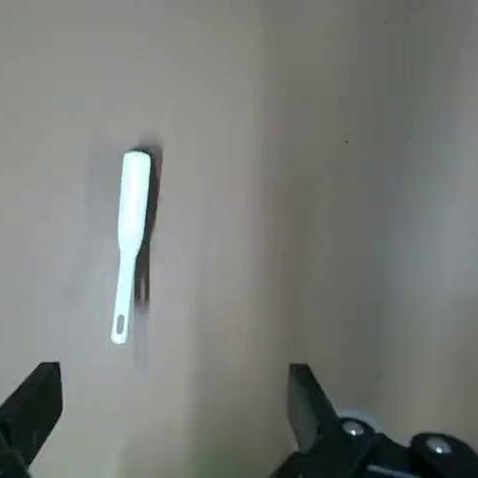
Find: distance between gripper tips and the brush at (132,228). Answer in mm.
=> 431
